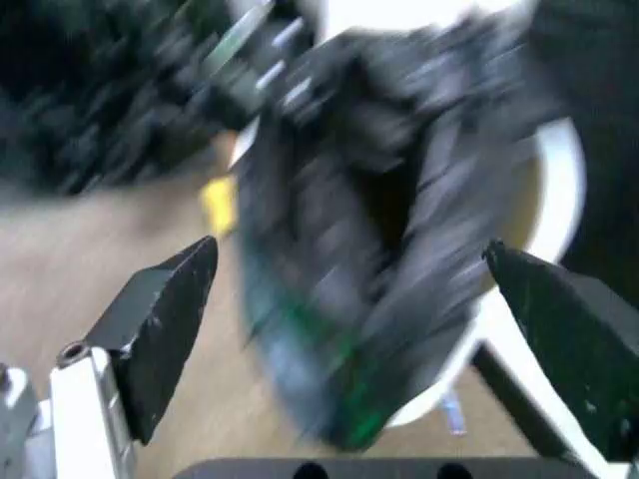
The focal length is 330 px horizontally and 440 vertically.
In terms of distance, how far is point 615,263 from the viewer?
14.55 inches

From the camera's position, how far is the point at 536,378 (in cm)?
50.7

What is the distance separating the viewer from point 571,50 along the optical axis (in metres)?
0.366

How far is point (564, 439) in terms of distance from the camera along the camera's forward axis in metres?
0.476

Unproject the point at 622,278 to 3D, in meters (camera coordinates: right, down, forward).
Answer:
(0.351, 0.031, 0.364)

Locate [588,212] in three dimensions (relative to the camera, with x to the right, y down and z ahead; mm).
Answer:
(332, -28, 386)

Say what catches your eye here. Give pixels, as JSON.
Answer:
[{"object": "bag", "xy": [369, 221]}]

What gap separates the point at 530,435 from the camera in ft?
1.708

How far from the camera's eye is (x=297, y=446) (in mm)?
437

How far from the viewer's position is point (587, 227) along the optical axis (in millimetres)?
390

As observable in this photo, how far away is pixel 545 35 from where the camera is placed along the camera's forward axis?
1.242ft
